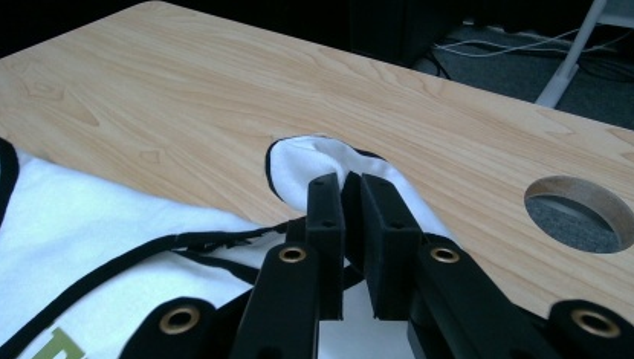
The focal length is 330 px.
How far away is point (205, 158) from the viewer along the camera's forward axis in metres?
0.229

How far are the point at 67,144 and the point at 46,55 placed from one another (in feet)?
0.659

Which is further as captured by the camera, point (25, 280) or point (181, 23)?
point (181, 23)

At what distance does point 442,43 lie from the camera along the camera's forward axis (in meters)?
1.713

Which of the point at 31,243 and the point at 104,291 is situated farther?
the point at 31,243

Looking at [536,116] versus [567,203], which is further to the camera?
[536,116]

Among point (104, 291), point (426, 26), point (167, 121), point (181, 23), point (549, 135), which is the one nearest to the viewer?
point (104, 291)

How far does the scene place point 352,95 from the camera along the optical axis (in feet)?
0.863

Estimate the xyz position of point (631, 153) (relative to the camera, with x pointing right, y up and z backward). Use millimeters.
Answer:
(186, 15, -195)

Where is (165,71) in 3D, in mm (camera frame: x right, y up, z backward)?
(-147, 106, -322)

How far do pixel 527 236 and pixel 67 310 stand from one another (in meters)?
0.226

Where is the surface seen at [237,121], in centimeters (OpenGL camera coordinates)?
(-6.1, 4.4, -25.5)

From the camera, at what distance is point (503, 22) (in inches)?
66.29

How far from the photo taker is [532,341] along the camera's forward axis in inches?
1.83

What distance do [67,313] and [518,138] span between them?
26.9 cm

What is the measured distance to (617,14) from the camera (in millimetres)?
1187

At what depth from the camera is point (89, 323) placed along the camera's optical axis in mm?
151

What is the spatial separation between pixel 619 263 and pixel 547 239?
2.9cm

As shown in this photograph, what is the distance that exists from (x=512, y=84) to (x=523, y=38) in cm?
42.7

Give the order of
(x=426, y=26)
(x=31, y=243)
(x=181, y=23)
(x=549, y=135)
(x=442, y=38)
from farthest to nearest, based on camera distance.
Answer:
(x=442, y=38)
(x=426, y=26)
(x=181, y=23)
(x=549, y=135)
(x=31, y=243)

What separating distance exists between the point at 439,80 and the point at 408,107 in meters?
0.045

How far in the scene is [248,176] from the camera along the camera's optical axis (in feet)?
0.698

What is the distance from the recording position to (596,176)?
18.6 centimetres
